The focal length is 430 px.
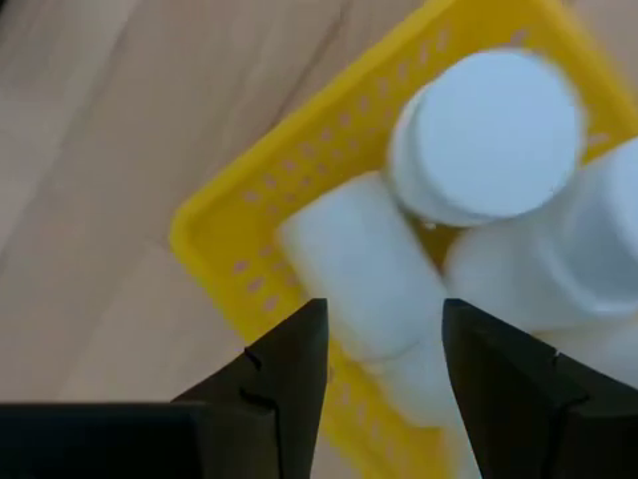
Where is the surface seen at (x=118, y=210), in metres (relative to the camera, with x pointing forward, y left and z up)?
(0.167, 0.076, 0.011)

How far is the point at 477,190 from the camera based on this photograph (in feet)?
0.285

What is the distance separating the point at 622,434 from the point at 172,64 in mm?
171

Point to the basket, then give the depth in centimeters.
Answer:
(263,214), 14.0 centimeters

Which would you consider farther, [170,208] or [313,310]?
[170,208]

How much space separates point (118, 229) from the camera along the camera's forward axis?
0.549ft

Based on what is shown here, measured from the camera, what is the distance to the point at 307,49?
0.159m

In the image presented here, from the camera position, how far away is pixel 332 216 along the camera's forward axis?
0.127 m

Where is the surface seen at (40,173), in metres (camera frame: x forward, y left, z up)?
(0.168, 0.106, 0.025)

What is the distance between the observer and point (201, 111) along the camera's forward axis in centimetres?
16.3

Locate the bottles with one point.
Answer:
(487, 133)

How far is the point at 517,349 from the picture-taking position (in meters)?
0.073

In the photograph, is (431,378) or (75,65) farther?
(75,65)

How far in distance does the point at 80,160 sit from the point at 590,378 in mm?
176

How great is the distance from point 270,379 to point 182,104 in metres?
0.129

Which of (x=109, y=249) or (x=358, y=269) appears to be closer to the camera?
(x=358, y=269)

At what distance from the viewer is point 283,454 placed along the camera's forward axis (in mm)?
62

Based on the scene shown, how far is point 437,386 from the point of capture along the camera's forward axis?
12.8cm

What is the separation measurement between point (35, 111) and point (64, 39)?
29mm
